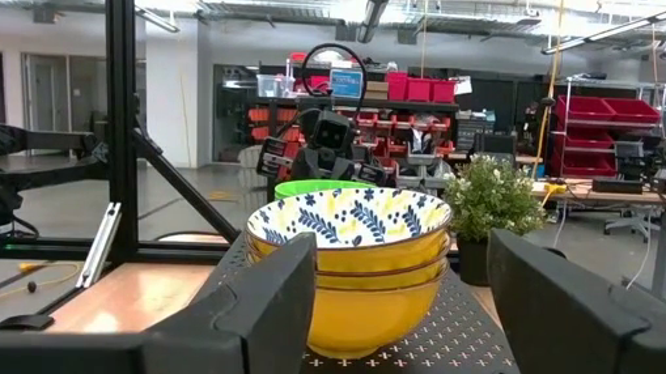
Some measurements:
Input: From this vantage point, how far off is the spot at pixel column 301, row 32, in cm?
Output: 521.2 centimetres
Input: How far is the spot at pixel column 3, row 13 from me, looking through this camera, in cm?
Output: 484.1 centimetres
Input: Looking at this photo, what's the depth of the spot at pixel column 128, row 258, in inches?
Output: 30.2 inches
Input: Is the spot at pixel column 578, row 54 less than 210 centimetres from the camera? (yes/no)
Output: no
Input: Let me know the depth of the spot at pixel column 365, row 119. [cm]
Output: 233.1 centimetres
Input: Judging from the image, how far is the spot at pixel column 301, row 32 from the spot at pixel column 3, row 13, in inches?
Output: 131.0 inches
